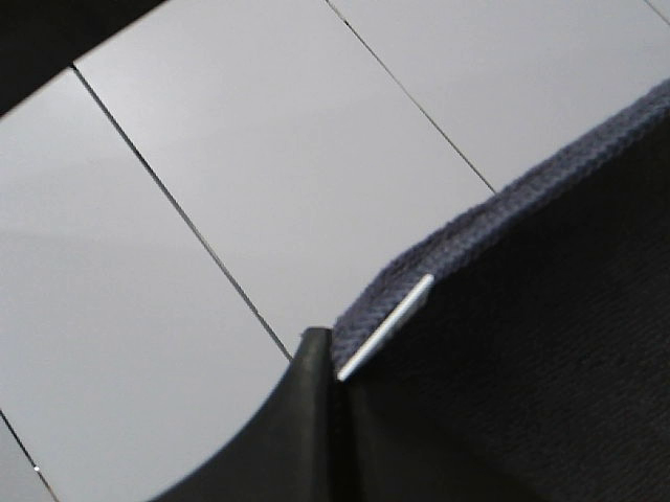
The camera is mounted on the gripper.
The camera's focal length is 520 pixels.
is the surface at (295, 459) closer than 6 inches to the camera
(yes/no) yes
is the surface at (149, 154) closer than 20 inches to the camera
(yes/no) no
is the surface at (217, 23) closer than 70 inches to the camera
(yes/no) yes
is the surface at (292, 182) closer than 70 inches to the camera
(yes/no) yes
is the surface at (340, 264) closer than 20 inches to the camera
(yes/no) no
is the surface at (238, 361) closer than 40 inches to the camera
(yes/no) yes
